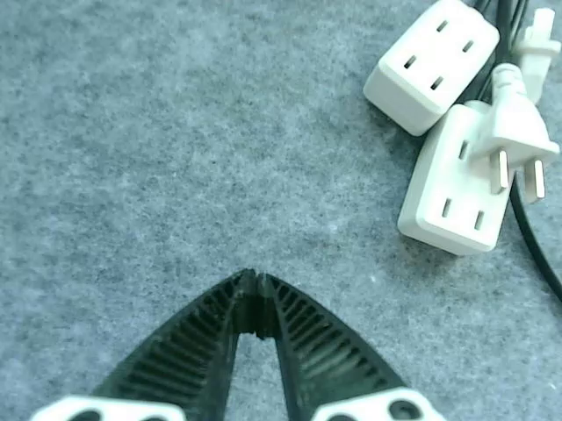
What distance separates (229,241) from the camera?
14.1 centimetres

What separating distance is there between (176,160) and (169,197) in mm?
14

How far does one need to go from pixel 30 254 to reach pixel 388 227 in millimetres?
126

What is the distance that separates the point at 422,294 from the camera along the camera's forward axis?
0.467 ft

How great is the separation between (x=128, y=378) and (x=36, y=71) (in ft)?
0.405

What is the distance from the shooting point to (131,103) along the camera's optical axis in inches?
5.78

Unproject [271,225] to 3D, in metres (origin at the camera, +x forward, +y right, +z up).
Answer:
(0.143, -0.007, -0.005)

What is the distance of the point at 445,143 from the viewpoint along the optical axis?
135 mm

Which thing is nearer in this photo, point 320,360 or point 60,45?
point 320,360

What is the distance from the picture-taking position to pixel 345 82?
0.506 feet

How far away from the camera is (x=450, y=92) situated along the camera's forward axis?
0.446 feet

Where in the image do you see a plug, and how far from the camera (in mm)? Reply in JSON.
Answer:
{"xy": [518, 123], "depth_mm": 124}

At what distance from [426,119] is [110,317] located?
0.420ft

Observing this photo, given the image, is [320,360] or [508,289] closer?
[320,360]

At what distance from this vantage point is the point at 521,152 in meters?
0.124

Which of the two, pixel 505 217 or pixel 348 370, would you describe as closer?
pixel 348 370

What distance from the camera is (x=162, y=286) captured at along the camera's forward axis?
0.137 meters

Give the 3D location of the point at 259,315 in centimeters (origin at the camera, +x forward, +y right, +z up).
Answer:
(11.8, -1.0, -3.1)
